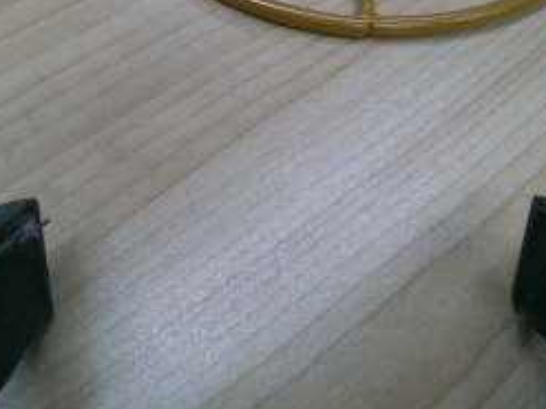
Seen from the camera, the spot at pixel (544,255) lies at a depth of 0.080 m.
In this image, the depth of the spot at pixel (226,334) is roughly 0.095 m.
The scene depth at the spot at pixel (206,246) is 0.103 m.
Between the spot at pixel (219,131) and the spot at pixel (206,246), the distance is 0.029 m.
